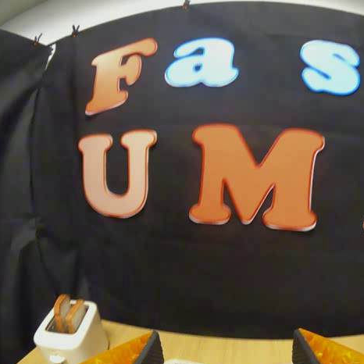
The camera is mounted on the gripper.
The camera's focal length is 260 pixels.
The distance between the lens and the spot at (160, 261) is 0.780 m.
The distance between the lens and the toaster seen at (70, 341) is 0.380 m.
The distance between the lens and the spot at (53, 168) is 0.888 m.
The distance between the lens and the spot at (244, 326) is 0.703 m.
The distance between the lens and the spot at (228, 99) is 0.684 m.
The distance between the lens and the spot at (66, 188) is 0.902 m.
